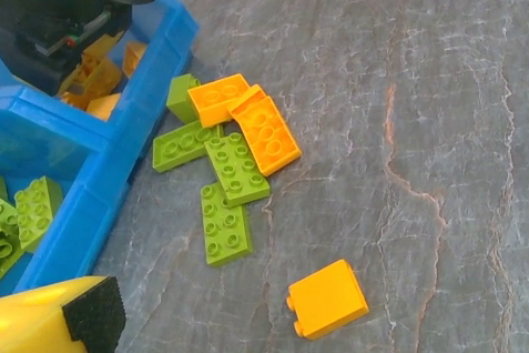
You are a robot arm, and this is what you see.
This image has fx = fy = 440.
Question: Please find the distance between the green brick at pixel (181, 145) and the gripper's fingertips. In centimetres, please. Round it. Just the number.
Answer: 30

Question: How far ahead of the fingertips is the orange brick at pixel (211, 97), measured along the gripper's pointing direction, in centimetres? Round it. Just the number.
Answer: 27

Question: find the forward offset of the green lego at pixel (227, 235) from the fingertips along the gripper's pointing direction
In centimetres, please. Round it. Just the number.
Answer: 17

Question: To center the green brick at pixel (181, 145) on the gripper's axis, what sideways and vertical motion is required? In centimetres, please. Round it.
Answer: 13 left and 10 down

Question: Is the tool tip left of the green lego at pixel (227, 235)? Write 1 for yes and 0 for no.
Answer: 0

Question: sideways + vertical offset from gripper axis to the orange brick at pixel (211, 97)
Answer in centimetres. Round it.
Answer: 10 left and 6 down

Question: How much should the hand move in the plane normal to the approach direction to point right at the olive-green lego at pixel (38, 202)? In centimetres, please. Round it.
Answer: 26 left and 14 down

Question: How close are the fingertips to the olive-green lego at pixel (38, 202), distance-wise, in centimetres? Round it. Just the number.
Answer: 38

